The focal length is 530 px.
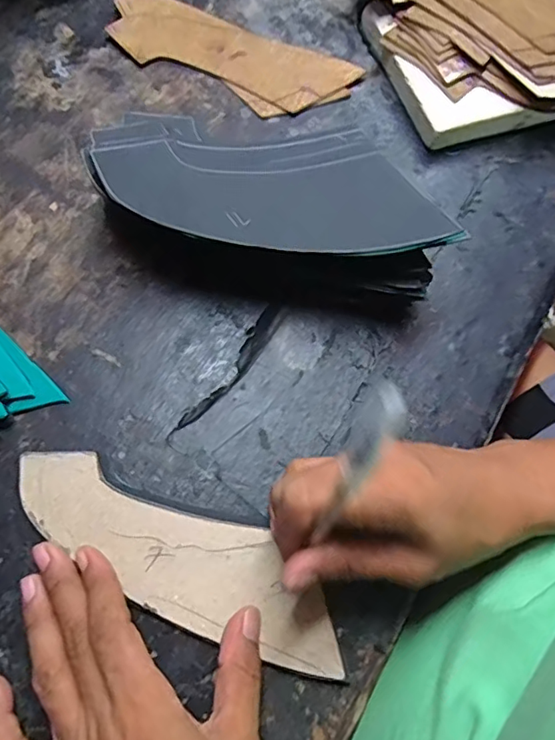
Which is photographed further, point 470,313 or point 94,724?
point 470,313

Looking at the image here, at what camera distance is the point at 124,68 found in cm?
39.5

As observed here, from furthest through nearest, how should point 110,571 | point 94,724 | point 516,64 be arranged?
point 516,64, point 110,571, point 94,724

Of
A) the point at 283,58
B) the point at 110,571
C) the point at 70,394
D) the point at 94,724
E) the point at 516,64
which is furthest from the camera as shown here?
the point at 283,58

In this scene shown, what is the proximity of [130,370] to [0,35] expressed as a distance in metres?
0.29

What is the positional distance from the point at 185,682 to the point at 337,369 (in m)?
0.18

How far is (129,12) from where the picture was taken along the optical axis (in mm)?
405

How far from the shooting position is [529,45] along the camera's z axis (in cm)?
36.5

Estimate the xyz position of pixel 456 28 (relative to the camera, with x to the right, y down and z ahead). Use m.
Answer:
(0.127, -0.241, 0.375)

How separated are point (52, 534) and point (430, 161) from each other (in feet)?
1.12

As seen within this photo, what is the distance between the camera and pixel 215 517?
0.934 feet

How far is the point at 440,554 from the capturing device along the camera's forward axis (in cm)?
22.4

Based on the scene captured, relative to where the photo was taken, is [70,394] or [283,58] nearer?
[70,394]

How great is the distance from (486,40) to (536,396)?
0.827 ft

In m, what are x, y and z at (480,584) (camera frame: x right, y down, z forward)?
(0.099, 0.105, 0.260)

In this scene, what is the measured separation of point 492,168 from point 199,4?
0.864 ft

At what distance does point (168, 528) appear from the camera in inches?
10.93

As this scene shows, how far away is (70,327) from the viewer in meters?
0.32

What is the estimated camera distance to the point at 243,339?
0.32 metres

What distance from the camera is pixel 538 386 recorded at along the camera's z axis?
0.38 m

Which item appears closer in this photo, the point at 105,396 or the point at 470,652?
the point at 470,652

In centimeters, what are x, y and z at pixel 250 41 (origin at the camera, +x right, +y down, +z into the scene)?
(-2.1, -25.1, 40.5)
